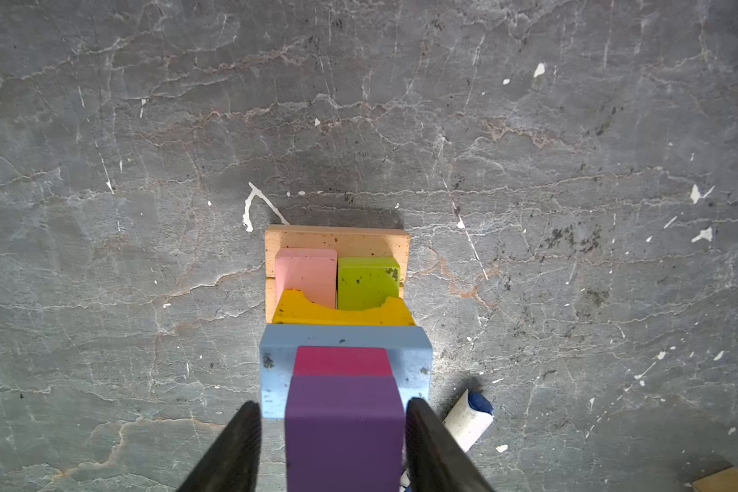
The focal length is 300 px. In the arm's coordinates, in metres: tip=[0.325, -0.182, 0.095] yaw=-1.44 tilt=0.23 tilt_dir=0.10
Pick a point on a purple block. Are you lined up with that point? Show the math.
Purple block: at (343, 436)
Spot straight below the gripper: (330, 423)
Gap right in the image ≈ 0.003 m
Gap up in the image ≈ 0.012 m (as if seen from straight overhead; perspective puts the point's pixel below the landing spot)
Image right, in the arm's axes = (cos(yaw), sin(yaw)) = (cos(-1.44), sin(-1.44)) = (0.130, -0.991)
Image up, in the arm's axes = (-sin(yaw), cos(yaw)) = (0.991, 0.130)
Move = gap right × image right + gap up × image up = 0.003 × (0.130, -0.991) + 0.012 × (0.991, 0.130) = (0.012, -0.001) m
Goal = tip + move = (0.325, -0.182) + (0.012, -0.001) = (0.337, -0.183) m
Length of the move = √(0.012² + (-0.001)²) = 0.012 m
Lined up (within 0.02 m)? 0.012 < 0.02, so yes
